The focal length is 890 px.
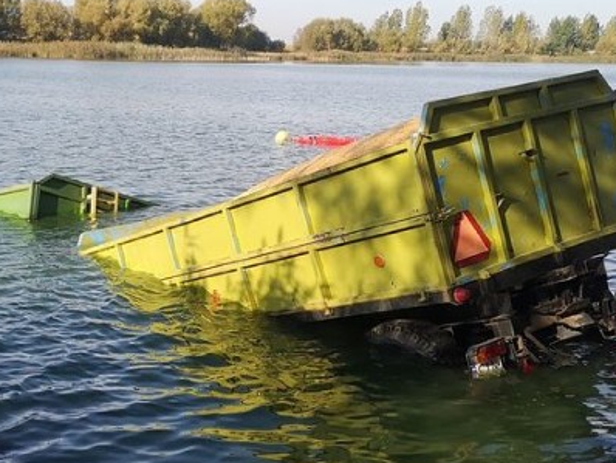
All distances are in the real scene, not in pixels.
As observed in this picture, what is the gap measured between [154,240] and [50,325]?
2.58 meters

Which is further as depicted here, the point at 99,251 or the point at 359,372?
the point at 99,251

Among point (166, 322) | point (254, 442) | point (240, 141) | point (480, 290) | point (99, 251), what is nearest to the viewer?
point (254, 442)

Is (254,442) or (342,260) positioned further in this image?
(342,260)

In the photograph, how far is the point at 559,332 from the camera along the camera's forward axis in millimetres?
11935

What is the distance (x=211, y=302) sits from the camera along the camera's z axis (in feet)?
44.6

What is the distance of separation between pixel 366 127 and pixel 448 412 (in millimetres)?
37150

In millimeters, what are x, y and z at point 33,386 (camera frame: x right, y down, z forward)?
(-3185, 1785, 9975)

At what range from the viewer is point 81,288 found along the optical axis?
14.5 metres

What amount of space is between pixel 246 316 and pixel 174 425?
385 cm

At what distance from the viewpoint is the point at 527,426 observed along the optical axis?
9.72 m

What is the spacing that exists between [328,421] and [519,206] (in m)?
3.40

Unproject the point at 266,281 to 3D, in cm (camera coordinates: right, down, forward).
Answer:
(-58, 70, 1258)

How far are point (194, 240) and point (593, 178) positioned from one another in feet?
18.2

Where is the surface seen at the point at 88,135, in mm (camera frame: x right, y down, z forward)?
(-9299, -4098, 37731)

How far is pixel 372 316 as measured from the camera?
492 inches

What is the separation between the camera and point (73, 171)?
93.1 feet

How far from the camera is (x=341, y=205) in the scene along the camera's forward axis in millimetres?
11169

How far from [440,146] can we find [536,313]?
281cm

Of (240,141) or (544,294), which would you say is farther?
(240,141)

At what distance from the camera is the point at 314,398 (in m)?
10.3

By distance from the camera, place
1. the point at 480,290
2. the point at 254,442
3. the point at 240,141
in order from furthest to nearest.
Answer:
the point at 240,141 > the point at 480,290 > the point at 254,442

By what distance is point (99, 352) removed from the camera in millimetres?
11438
